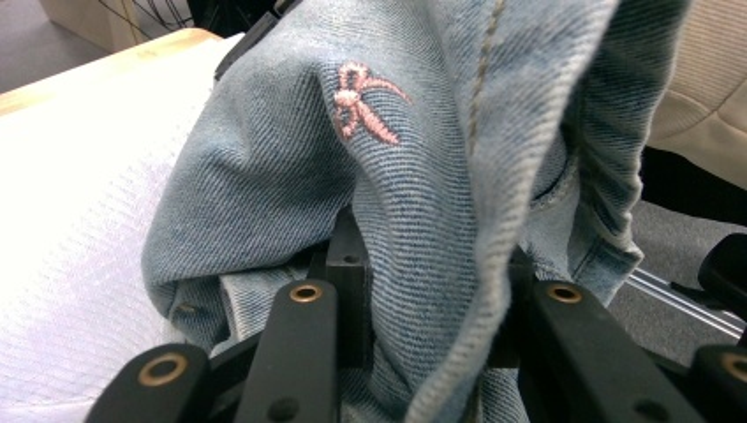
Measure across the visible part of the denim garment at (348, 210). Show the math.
Physical size ≈ 13.0 cm
Edge pixels: (159, 210), (628, 210)
Size in pixels = 628 − 159 = 469 px
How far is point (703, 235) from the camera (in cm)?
141.1
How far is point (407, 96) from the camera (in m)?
0.08
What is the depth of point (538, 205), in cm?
9.9
